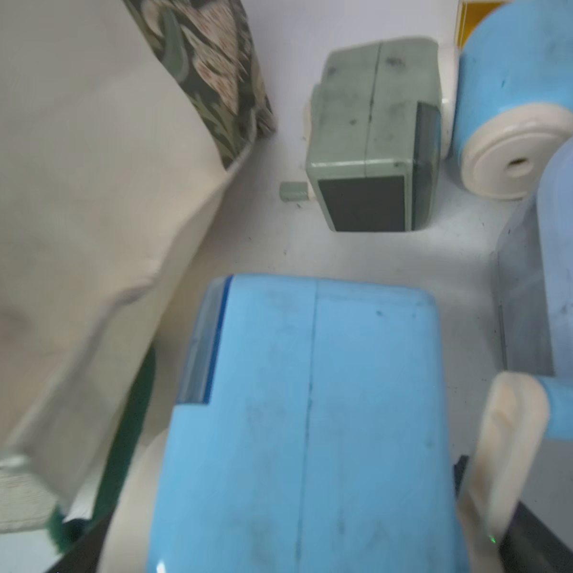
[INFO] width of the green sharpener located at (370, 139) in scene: 5.7 centimeters
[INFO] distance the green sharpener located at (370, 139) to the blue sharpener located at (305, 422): 12.3 centimeters
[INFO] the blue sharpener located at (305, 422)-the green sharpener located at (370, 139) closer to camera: the blue sharpener
